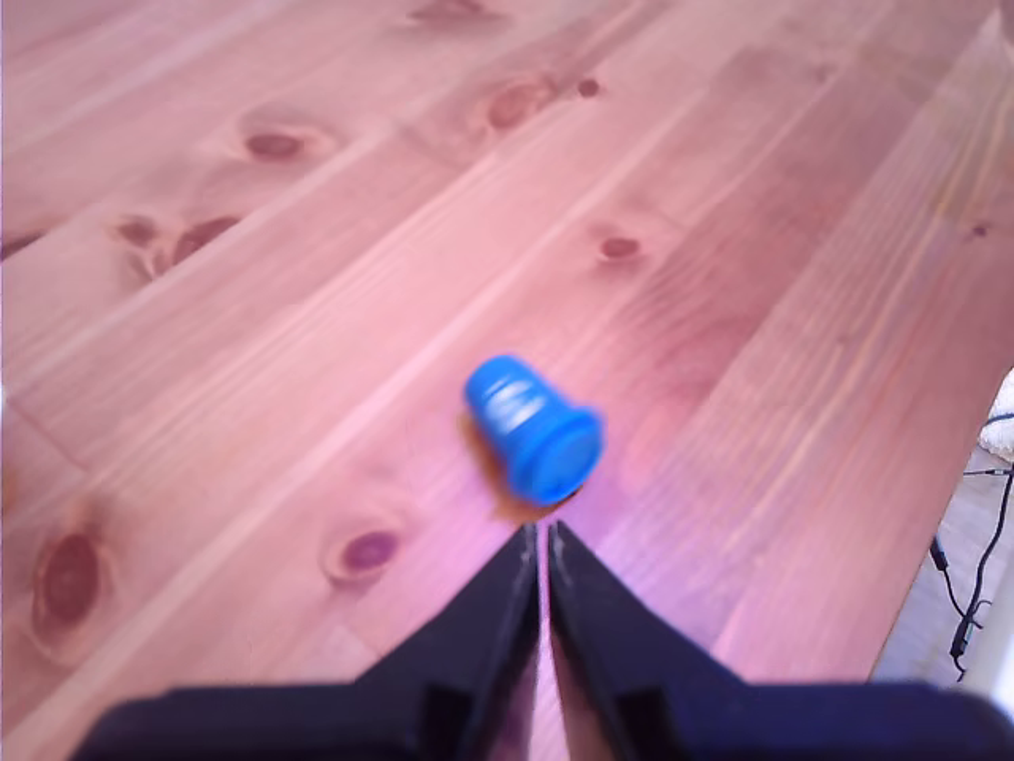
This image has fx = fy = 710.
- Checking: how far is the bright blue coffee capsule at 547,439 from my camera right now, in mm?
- 210 mm.
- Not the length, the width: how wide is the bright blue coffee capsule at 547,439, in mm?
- I'd estimate 27 mm.
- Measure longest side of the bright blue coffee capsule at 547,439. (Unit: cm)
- Somewhere around 4.8 cm.
